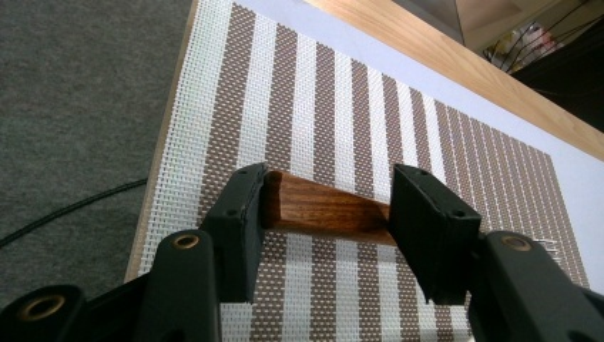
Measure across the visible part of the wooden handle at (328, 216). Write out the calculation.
Actual span: about 1.5 cm
Edges: (326, 235), (332, 188)
Apparent span = sqrt((332 - 326)^2 + (235 - 188)^2) = 47 px
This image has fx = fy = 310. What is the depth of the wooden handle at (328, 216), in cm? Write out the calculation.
Distance from the camera = focal length * actual span / apparent span = 310 * 1.5 / 47 = 9.9 cm
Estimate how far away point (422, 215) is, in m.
0.082
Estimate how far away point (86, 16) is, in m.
0.794
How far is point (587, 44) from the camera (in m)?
1.201
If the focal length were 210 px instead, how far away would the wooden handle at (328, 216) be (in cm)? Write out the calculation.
Distance from the camera = focal length * actual span / apparent span = 210 * 1.5 / 47 = 6.7 cm
